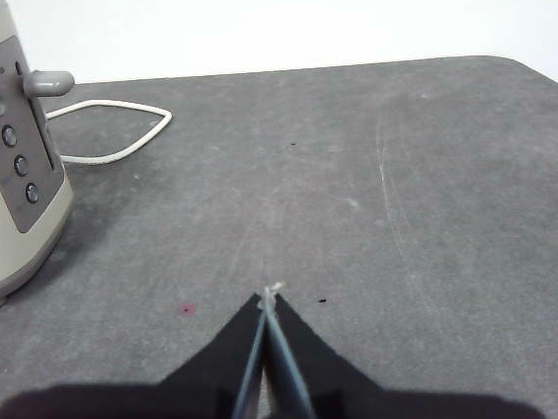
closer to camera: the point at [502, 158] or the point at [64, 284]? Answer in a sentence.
Measured from the camera, the closer of the point at [502, 158] and the point at [64, 284] is the point at [64, 284].

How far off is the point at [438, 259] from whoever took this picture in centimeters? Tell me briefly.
The point at [438, 259] sits 32.4 centimetres from the camera.

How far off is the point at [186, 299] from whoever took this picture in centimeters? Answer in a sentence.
The distance between the lens and the point at [186, 299] is 29.9 centimetres.

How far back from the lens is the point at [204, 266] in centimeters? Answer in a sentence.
Seen from the camera, the point at [204, 266] lies at a depth of 32.7 centimetres.

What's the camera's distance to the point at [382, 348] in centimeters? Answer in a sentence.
From where the picture was taken, the point at [382, 348] is about 26.0 centimetres away.

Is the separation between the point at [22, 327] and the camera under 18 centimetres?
No

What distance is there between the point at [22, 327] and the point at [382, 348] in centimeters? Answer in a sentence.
From the point at [22, 327] to the point at [382, 348] it is 22.5 centimetres.

